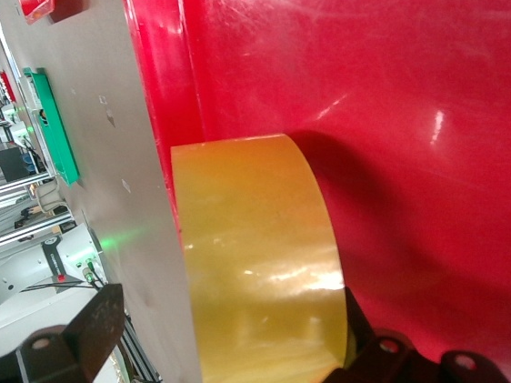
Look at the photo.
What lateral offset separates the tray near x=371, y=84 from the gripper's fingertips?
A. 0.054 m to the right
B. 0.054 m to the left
A.
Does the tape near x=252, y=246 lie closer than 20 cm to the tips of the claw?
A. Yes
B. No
A.
